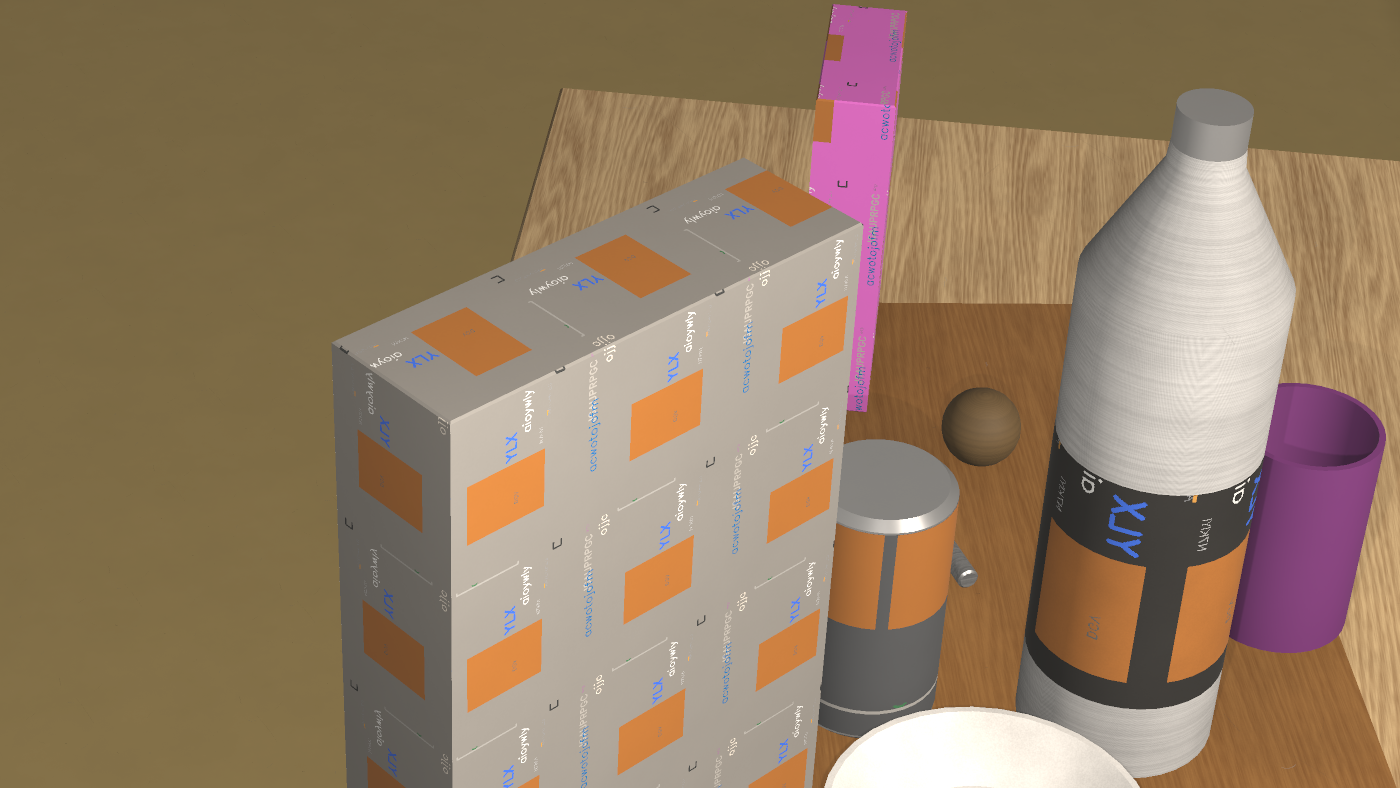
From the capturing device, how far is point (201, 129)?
10.547 feet

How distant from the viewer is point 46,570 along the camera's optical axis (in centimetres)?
255.2

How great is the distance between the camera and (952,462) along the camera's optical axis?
1431 mm

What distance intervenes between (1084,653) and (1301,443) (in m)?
0.188

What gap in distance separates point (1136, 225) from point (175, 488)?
1.686 meters

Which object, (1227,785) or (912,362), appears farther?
(912,362)

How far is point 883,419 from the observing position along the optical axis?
145.9 centimetres

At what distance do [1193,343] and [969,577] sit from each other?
0.864 feet

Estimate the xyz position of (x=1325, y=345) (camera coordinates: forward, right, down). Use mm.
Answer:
(1536, 339, -26)

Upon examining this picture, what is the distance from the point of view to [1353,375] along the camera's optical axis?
1.513 metres

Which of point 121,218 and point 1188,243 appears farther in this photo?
point 121,218

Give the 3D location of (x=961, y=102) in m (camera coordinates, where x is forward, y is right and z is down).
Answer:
(3.348, 0.309, -0.344)

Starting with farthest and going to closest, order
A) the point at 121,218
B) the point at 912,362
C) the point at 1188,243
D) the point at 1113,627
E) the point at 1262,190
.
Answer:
the point at 121,218, the point at 1262,190, the point at 912,362, the point at 1113,627, the point at 1188,243

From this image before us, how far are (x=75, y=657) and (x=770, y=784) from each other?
1.441 metres

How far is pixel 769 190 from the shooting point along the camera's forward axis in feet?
3.349

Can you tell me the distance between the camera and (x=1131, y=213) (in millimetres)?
1125

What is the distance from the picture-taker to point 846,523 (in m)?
1.190
